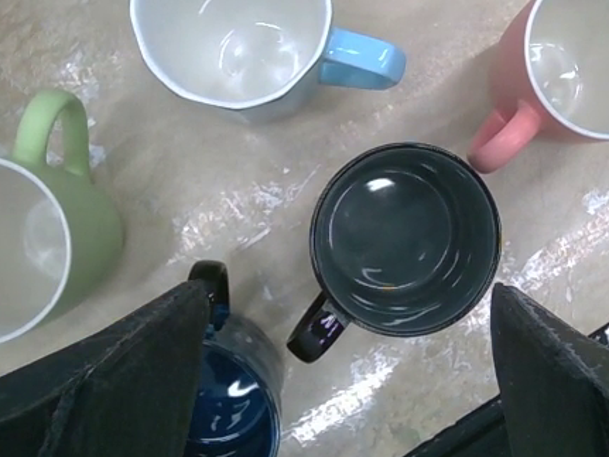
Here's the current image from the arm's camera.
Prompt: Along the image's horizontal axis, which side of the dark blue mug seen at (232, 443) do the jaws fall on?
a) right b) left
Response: a

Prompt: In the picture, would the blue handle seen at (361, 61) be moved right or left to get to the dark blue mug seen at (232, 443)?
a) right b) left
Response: b

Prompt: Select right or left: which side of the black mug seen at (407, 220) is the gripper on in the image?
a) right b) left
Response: b

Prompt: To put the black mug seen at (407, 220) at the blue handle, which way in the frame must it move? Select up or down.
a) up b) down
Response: a

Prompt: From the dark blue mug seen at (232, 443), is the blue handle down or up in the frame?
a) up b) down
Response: a

